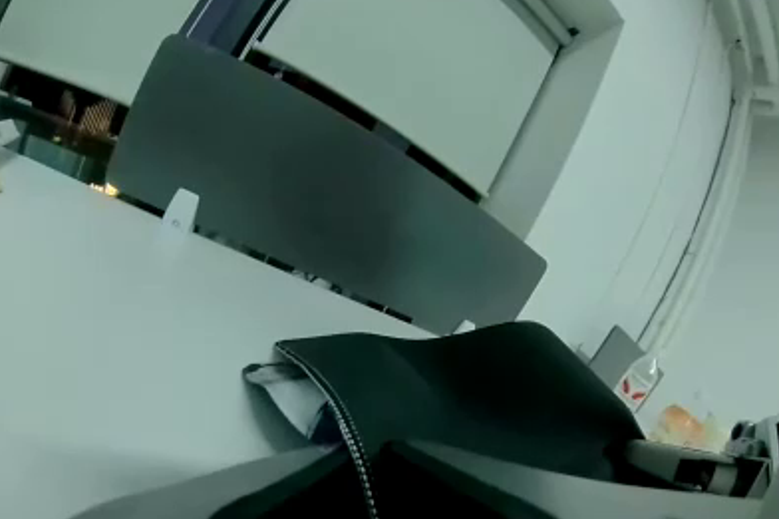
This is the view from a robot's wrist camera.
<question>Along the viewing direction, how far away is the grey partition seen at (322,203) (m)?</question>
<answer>Roughly 0.423 meters.</answer>
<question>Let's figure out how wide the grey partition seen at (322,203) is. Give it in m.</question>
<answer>Probably around 0.238 meters.</answer>
